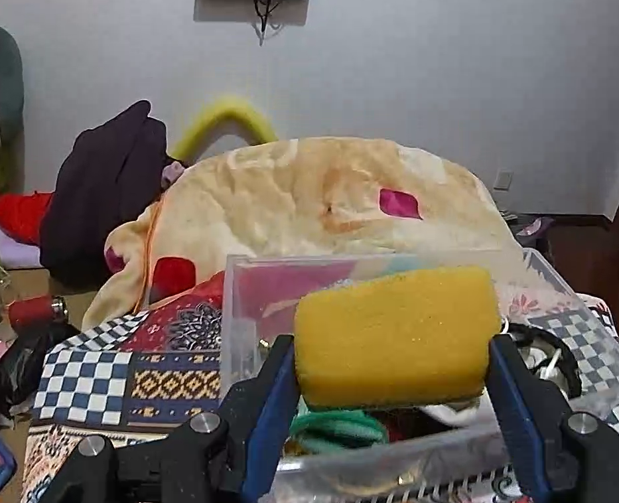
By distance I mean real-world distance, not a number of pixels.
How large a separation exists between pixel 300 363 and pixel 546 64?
6.367ft

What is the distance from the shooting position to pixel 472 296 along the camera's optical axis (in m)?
0.108

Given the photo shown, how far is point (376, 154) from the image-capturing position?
0.832 meters

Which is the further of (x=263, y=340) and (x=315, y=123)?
(x=315, y=123)

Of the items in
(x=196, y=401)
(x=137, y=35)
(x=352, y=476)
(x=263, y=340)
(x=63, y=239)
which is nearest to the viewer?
(x=352, y=476)

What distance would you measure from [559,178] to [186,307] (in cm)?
205.2

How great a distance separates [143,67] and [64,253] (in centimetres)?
92.9

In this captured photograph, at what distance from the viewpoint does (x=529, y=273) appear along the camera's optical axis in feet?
1.029

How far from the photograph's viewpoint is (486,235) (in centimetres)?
75.8

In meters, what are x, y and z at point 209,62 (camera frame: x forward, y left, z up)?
(1.357, 0.392, 0.676)

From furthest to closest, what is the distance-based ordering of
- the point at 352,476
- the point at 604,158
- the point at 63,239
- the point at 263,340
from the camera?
the point at 604,158, the point at 63,239, the point at 263,340, the point at 352,476

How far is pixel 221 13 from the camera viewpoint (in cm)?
126.4

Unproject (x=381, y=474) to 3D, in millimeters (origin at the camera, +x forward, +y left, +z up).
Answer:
(185, -32, -114)

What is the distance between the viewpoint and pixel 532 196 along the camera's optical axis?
1.870 metres

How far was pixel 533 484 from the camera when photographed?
0.058m

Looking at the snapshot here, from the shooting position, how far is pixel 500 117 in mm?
1612

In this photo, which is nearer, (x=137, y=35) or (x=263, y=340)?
(x=263, y=340)

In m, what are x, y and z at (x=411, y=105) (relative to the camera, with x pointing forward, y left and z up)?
(1.544, -0.399, 0.593)

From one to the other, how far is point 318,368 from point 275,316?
0.209 metres

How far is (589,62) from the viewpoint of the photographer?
58.25 inches

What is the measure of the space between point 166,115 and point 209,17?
1.292ft

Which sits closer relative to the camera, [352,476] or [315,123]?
[352,476]

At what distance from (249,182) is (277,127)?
82.0cm
